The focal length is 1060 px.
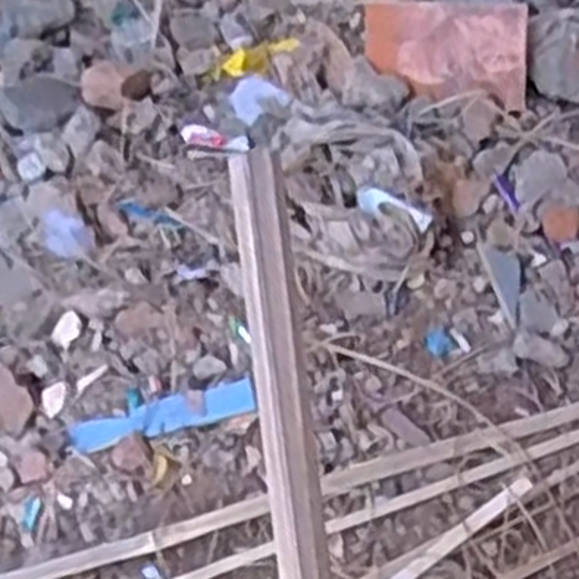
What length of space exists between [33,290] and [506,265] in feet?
1.713

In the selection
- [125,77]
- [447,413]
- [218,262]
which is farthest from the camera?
[125,77]

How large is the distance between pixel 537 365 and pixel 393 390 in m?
0.155

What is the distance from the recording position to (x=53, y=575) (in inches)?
40.81

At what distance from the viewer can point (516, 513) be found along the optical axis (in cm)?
97.1

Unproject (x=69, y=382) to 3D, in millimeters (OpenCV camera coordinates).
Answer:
(-232, 101, 1156)

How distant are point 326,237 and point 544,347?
0.261m

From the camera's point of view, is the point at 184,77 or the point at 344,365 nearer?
the point at 344,365

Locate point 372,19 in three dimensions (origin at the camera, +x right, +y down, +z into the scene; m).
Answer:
(0.104, -0.329, 1.334)

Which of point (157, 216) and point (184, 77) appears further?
point (184, 77)

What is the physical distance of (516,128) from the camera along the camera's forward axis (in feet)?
4.108

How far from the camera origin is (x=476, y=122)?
1.250 metres

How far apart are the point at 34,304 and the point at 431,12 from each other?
1.870 ft

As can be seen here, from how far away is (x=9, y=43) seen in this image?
4.747 feet

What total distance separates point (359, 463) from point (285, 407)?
0.779m

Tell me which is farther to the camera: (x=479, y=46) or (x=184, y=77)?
(x=184, y=77)

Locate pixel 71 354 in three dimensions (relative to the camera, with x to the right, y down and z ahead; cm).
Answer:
(-23.3, 7.2, 117.4)

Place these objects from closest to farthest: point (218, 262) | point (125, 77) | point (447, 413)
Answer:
point (447, 413)
point (218, 262)
point (125, 77)

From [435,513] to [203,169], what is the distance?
1.627 ft

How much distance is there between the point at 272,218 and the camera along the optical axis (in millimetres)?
304

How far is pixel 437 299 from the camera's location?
1.166 meters

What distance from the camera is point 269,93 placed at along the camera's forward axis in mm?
1337

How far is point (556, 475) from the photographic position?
100.9 cm
